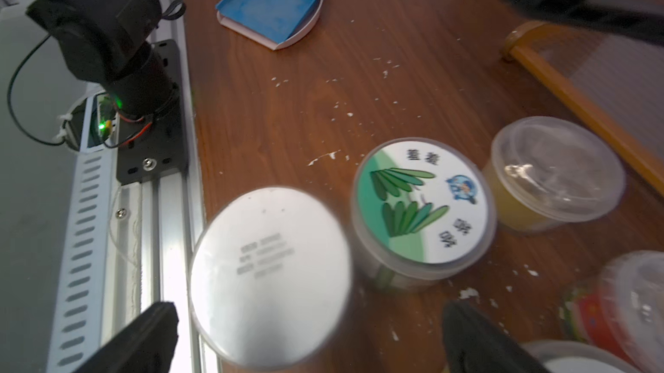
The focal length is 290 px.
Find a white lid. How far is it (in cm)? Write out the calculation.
Location: (270, 274)
Opposite edges: (192, 263), (350, 293)
Size in the image = sqrt((350 - 192)^2 + (293 - 263)^2) = 161 px
Physical size: about 8.1 cm
Depth = focal length * physical size / size in the image = 290 * 8.1 / 161 = 14.6 cm
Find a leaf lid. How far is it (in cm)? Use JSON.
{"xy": [421, 202], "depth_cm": 18.0}
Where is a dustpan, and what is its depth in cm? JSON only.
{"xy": [270, 1], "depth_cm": 43.4}
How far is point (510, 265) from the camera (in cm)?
24.0
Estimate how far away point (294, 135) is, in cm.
32.2
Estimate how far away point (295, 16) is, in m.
0.41
